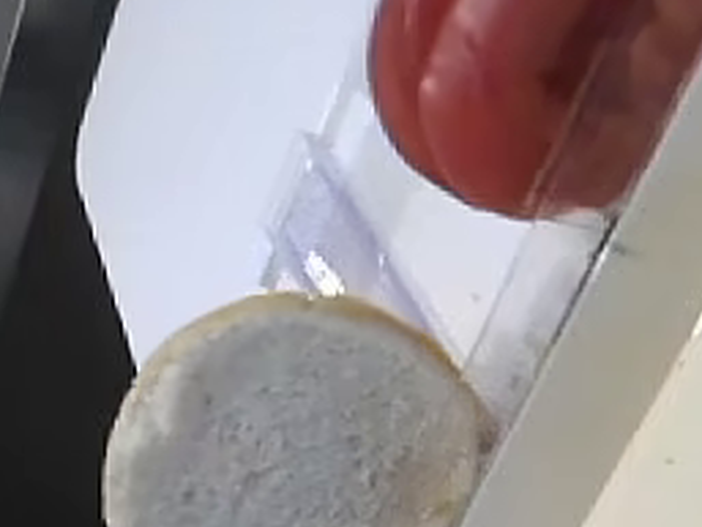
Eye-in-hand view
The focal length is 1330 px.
Operator: Camera distance of the surface at <613, 233>? Tell me briefly.
Robot: Roughly 25.9 cm.
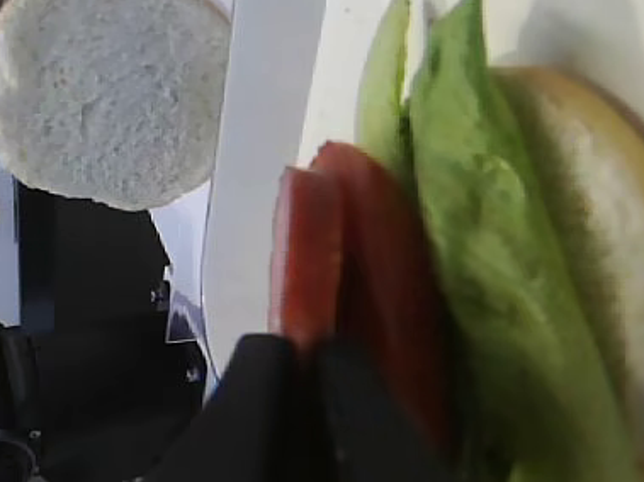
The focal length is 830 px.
Operator: Camera distance of the surface at <65, 302>? Tell me briefly.
Robot: Roughly 99.4 cm.
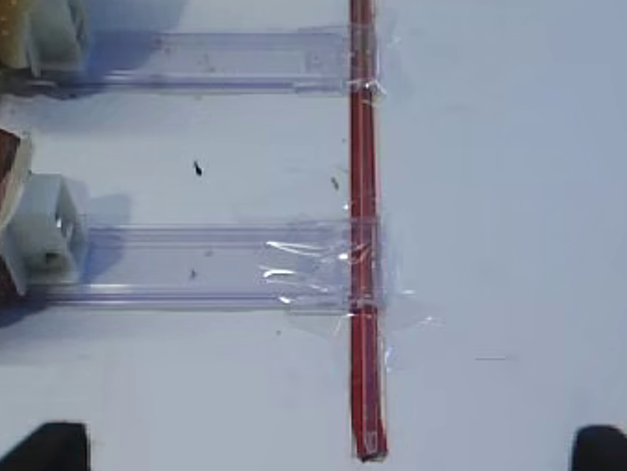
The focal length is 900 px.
Operator: Camera distance of the surface at <67, 320>? Tell me briefly.
Robot: Roughly 33.6 cm.
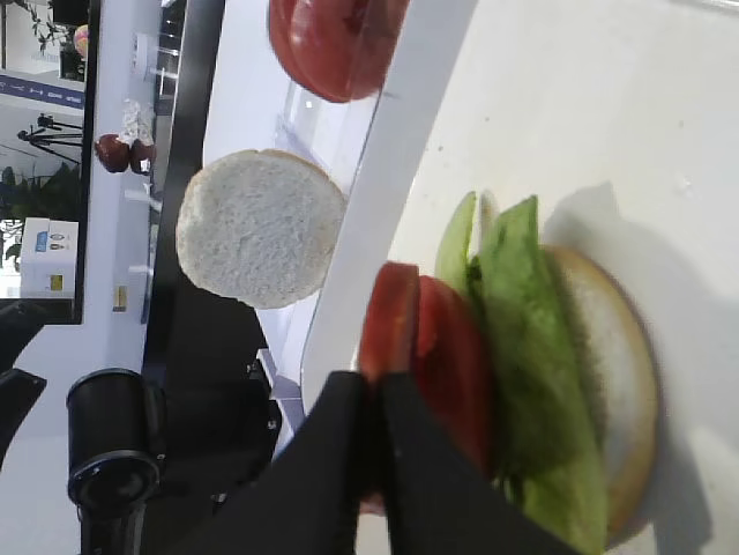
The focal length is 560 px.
Operator: Camera distance of the surface at <194, 394>? Tell me briefly.
Robot: Roughly 47.8 cm.
